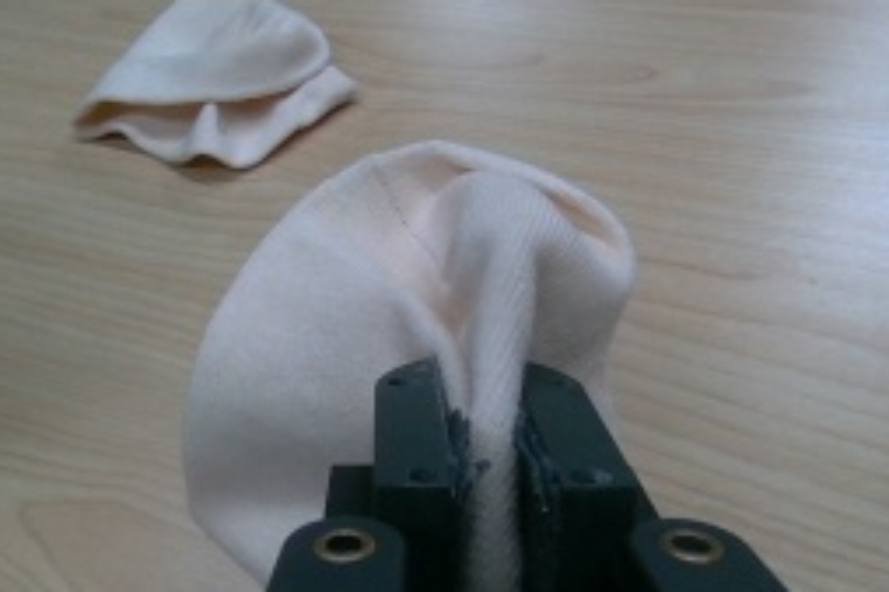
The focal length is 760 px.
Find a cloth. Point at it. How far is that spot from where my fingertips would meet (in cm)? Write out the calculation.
Where the fingertips would meet: pixel (471, 429), depth ≈ 11.2 cm
Cloth: pixel (225, 78), depth ≈ 26.4 cm
Forward = object depth - fingertip depth = 26.4 - 11.2 = 15.2 cm
Right of the fingertips ≈ -7.4 cm
Down from the fingertips ≈ -11.3 cm
Distance = √(forward² + right² + down²) = √(15.2² + (-7.4)² + (-11.3)²) = 20.3 cm
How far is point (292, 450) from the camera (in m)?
0.102
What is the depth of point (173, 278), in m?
0.229
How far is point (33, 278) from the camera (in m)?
0.238
